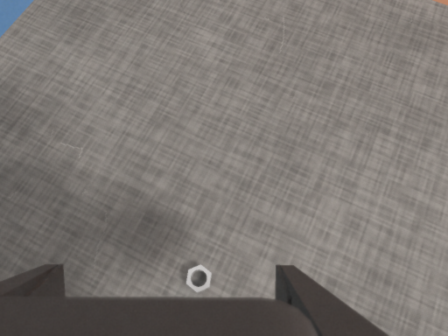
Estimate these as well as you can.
the nut ahead of fingertips along the gripper's axis - 4 centimeters
